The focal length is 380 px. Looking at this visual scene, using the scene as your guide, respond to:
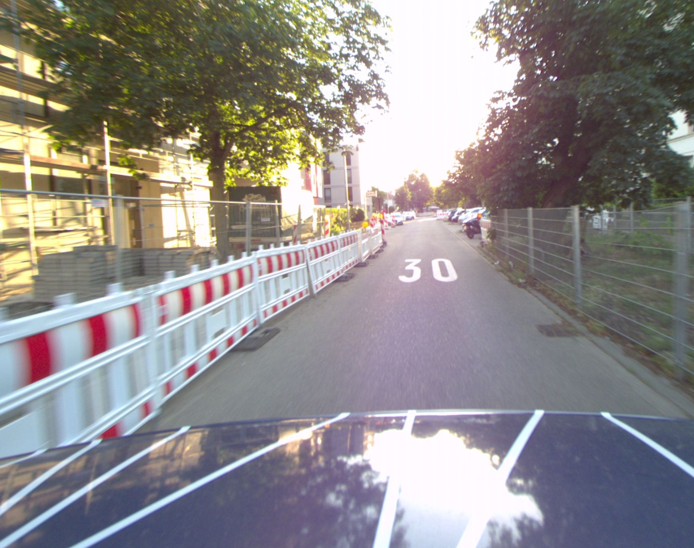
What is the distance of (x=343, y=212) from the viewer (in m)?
39.4

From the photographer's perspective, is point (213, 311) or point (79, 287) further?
point (79, 287)

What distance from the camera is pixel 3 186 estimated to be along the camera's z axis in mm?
11214

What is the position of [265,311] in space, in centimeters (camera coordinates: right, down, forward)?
(-109, 50, 580)

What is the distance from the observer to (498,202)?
373 inches

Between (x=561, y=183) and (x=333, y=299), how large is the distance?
6.82 m

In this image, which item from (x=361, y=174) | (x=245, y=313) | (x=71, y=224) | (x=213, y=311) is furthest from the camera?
(x=361, y=174)

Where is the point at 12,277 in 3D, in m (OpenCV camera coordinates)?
(-8.42, -0.04, 11.53)

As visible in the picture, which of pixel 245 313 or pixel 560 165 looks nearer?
pixel 245 313

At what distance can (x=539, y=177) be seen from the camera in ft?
32.1

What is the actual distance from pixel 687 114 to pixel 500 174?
4928mm

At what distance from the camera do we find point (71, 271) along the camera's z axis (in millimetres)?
7874

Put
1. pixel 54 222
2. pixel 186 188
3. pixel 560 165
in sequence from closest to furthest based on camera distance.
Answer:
pixel 560 165 < pixel 54 222 < pixel 186 188

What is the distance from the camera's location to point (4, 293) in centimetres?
999

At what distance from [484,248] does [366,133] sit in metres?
6.28

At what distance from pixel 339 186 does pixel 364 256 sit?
50594 mm

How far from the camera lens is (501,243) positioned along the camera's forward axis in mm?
10427

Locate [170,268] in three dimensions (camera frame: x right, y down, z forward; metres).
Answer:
(-3.70, -0.18, 9.06)

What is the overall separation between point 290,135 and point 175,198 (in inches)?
239

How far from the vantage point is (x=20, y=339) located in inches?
275

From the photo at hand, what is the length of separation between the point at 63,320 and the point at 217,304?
16.0 ft

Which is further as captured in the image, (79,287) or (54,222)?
(54,222)

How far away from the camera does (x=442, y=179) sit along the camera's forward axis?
37584 millimetres
